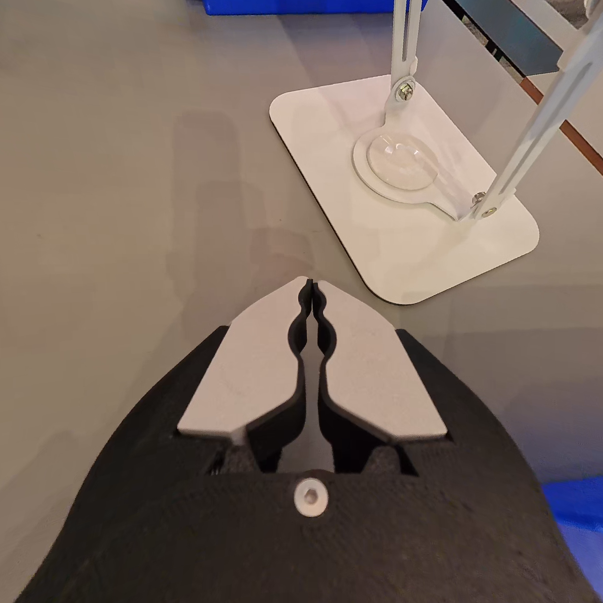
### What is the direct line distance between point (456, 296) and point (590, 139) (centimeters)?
About 27.2 centimeters apart.

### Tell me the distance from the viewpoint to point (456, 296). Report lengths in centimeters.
About 20.5 centimeters from the camera.

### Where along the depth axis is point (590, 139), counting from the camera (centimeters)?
29.1 centimeters from the camera.

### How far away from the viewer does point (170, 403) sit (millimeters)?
Point (170, 403) sits about 72 millimeters away.

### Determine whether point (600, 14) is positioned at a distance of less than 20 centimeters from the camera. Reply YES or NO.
YES.

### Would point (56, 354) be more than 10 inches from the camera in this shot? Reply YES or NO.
NO.

